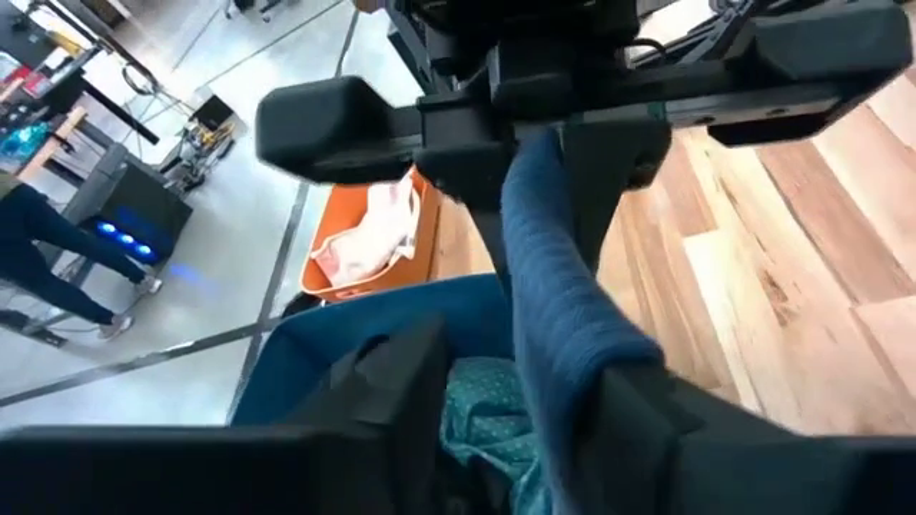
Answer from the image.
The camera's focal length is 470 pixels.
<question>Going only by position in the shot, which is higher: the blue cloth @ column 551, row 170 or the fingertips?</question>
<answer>The blue cloth @ column 551, row 170 is higher in the shot.</answer>
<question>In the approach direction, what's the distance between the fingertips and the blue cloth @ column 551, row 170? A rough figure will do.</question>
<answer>The blue cloth @ column 551, row 170 is 0.04 m ahead.</answer>
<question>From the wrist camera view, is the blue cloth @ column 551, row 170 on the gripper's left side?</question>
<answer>No</answer>
